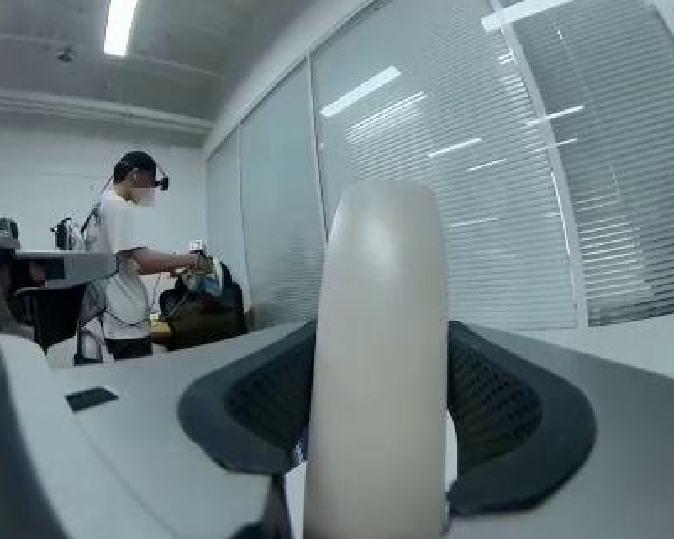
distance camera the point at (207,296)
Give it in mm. 1449 mm
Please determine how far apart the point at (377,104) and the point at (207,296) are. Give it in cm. 135 cm
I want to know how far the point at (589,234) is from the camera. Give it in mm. 502 mm
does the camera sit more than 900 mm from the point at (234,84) yes
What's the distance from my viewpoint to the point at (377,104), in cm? 94 cm
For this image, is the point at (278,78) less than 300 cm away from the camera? yes
